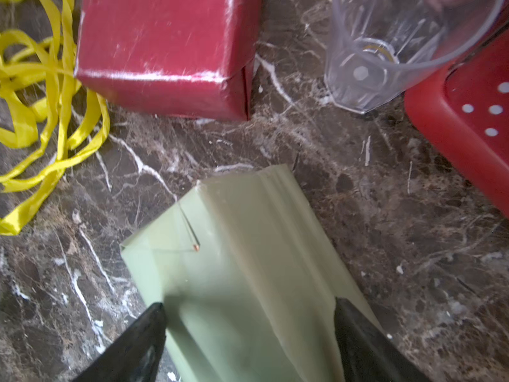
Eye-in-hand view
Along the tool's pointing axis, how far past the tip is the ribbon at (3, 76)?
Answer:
about 23 cm
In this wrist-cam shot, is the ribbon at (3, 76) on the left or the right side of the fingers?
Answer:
left
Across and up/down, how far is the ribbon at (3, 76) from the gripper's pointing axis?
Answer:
left 31 cm / up 9 cm
